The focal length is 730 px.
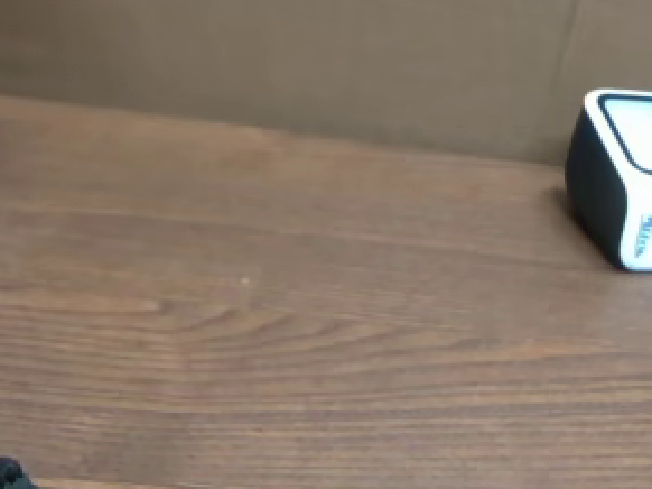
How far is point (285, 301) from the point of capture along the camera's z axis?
41.5cm

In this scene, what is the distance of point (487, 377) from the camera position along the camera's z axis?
1.227 feet

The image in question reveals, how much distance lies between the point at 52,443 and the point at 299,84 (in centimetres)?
37.5

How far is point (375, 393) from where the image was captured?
0.358m

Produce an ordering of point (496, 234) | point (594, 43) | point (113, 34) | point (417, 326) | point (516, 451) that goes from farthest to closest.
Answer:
point (113, 34)
point (594, 43)
point (496, 234)
point (417, 326)
point (516, 451)

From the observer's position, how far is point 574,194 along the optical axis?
53.4 centimetres

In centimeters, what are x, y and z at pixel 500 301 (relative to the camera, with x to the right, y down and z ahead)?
(10.6, 3.5, 43.4)

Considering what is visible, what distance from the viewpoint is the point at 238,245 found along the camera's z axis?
1.508ft

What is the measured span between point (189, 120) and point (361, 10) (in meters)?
0.169

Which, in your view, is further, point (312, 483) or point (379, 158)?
point (379, 158)

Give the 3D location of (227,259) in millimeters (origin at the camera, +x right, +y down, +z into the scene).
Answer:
(-58, 9, 446)

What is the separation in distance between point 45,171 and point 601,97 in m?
0.393

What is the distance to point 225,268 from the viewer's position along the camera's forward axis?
1.438 ft

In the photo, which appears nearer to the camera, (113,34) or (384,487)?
(384,487)

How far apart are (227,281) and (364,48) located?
0.257 metres

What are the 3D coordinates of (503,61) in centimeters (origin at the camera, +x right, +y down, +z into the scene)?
(14.5, -14.9, 58.2)

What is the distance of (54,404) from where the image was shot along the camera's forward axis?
335 mm

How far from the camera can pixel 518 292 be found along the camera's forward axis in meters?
0.443

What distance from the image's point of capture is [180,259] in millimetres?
441

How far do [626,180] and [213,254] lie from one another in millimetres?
267

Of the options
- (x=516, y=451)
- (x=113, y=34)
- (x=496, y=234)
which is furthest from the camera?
(x=113, y=34)

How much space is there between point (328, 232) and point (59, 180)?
0.606 ft

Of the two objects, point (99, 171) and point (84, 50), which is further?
point (84, 50)
